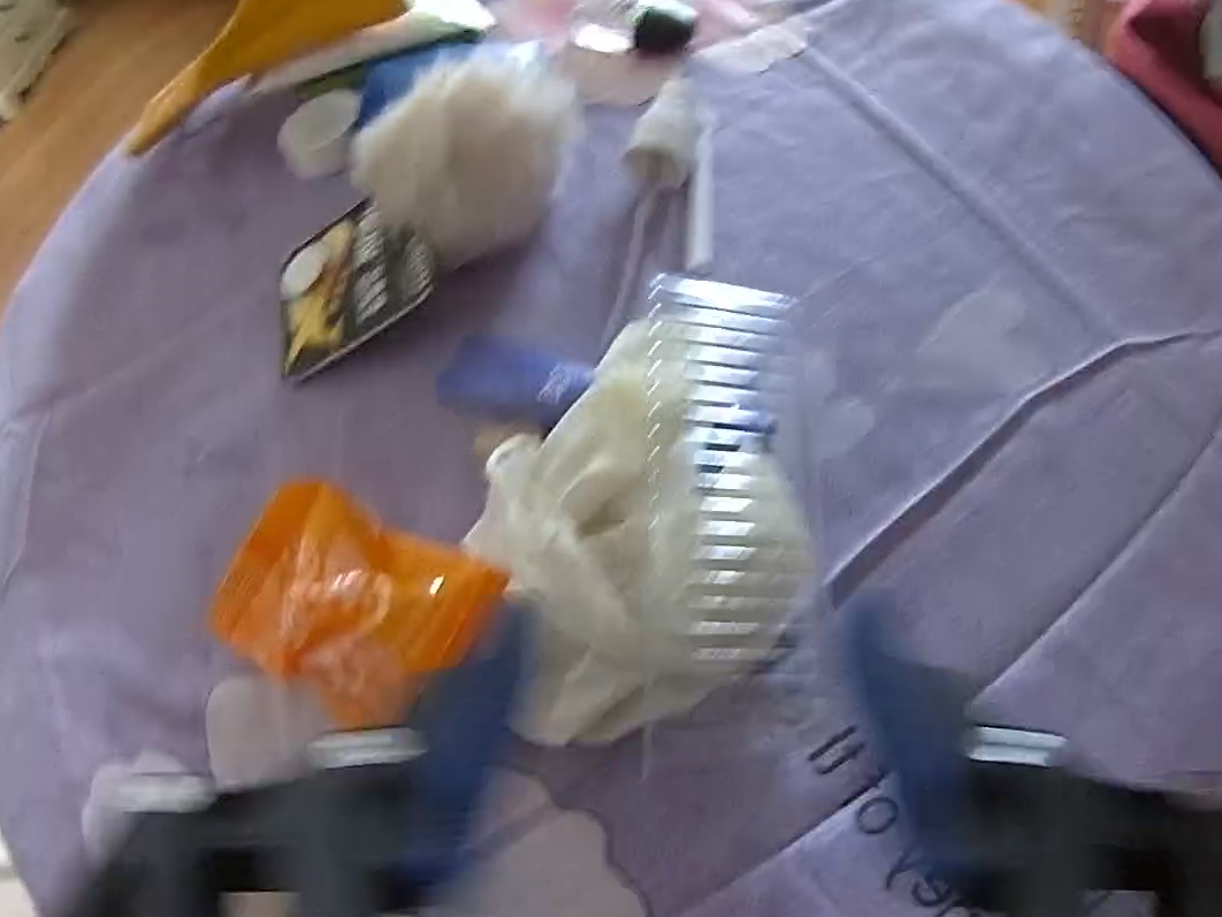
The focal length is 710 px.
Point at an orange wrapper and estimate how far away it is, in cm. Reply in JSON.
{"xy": [333, 600], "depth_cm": 15.4}
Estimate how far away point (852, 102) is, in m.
0.254
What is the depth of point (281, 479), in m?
0.191
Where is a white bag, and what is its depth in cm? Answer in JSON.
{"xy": [582, 527], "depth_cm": 16.0}
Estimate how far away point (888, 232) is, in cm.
22.6
